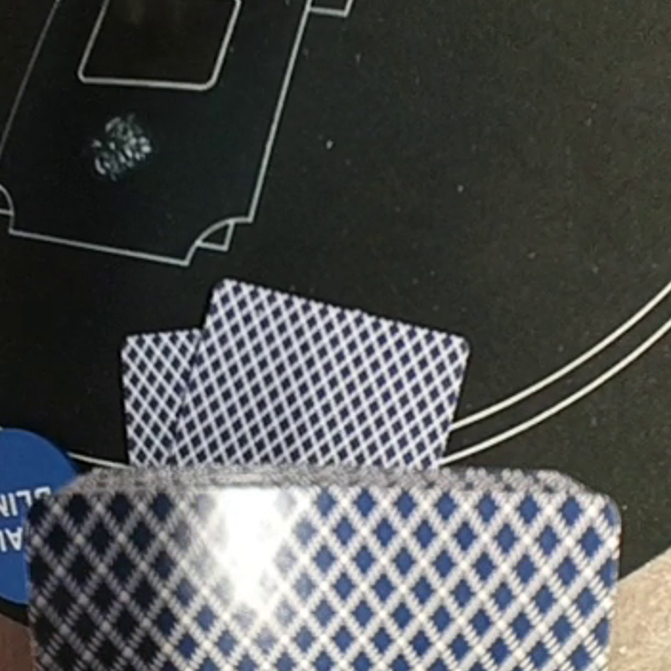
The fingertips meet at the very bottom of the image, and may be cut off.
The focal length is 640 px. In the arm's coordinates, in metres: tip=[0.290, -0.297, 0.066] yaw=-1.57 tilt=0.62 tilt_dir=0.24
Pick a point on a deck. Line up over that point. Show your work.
Deck: at (327, 608)
Where the gripper would land: (321, 655)
Gap right in the picture ≈ 0.007 m
Gap up in the picture ≈ 0.018 m
Picture right, in the arm's axes = (cos(yaw), sin(yaw)) = (cos(-1.57), sin(-1.57)) = (0.001, -1.000)
Picture up, in the arm's axes = (-sin(yaw), cos(yaw)) = (1.000, 0.001)
Move = gap right × picture right + gap up × picture up = 0.007 × (0.001, -1.000) + 0.018 × (1.000, 0.001) = (0.018, -0.007) m
New position = tip + move = (0.290, -0.297) + (0.018, -0.007) = (0.308, -0.304) m
Length of the move = √(0.018² + (-0.007)²) = 0.019 m
Lined up before the move (within 0.02 m)? 0.019 < 0.02, so yes
